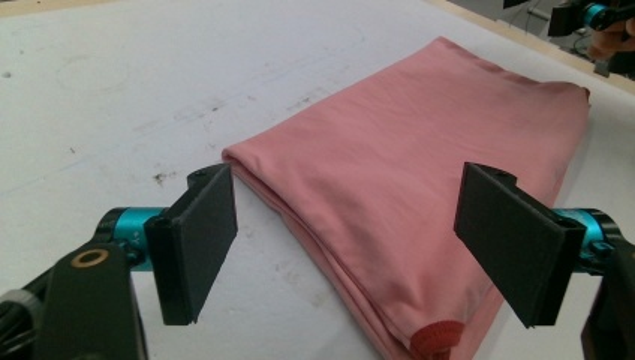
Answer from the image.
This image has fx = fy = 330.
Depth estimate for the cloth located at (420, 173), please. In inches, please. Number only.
9.4
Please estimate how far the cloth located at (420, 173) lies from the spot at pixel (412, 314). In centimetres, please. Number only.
11.0
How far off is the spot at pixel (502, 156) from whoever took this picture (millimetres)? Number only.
262
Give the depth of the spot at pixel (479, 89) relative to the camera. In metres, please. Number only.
0.335
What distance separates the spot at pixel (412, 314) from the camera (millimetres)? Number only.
158
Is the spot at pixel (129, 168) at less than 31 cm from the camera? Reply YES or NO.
YES
